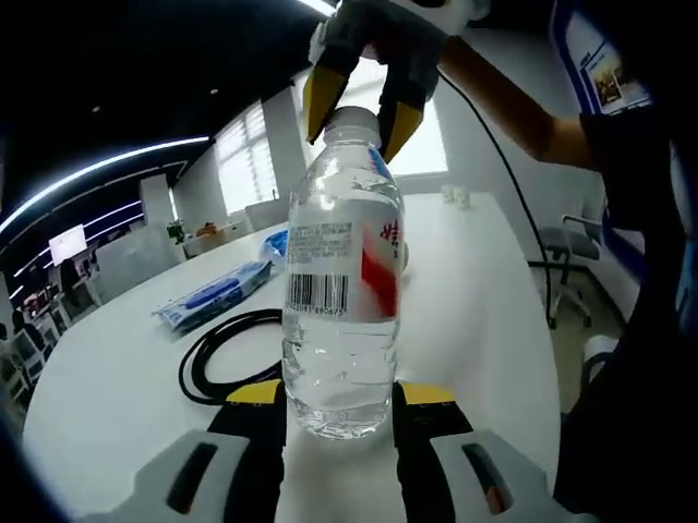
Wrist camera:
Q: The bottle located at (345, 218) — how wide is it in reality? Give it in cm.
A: 5 centimetres
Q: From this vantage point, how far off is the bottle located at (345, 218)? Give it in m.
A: 0.09 metres
